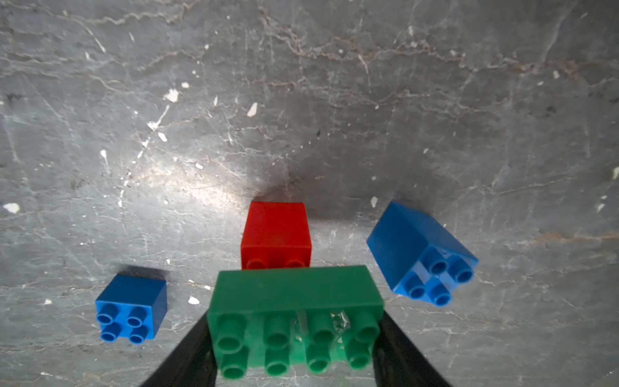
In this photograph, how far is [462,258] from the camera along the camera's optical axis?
0.107 m

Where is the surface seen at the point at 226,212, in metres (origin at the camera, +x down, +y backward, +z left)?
(0.010, -0.130, 0.043)

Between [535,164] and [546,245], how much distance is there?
7.1cm

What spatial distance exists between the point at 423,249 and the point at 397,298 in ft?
0.296

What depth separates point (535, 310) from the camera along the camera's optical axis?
7.53 inches

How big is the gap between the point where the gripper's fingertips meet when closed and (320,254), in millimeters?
57

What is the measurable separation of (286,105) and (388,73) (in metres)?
0.050

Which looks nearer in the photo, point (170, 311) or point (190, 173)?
point (190, 173)

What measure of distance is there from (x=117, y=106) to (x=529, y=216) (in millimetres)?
251

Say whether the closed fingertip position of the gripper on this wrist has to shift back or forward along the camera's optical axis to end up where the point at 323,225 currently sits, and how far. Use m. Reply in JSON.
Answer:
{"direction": "forward", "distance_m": 0.043}

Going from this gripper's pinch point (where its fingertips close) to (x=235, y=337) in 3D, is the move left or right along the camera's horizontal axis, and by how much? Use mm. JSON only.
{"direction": "left", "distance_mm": 21}

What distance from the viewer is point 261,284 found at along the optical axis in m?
0.081

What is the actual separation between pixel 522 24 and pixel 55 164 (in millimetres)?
235

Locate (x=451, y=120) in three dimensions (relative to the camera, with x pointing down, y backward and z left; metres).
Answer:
(-0.036, -0.115, -0.082)

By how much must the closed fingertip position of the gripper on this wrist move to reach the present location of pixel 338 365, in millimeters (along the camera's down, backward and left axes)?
(104, -114, -38)

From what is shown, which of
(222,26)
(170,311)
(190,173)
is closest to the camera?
(222,26)

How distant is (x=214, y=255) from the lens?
143mm

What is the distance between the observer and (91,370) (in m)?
0.188

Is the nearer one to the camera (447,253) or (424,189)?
(447,253)

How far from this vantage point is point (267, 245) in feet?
0.322

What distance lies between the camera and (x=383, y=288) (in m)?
0.167

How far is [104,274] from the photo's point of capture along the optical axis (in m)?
0.144

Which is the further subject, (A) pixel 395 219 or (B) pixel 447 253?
(A) pixel 395 219

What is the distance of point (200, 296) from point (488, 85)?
0.212 meters

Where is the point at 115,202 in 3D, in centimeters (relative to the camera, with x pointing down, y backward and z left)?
(0.4, -12.3, 10.3)

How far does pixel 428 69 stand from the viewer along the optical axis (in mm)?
104

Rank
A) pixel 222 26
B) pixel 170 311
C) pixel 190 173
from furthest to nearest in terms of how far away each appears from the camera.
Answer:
pixel 170 311
pixel 190 173
pixel 222 26
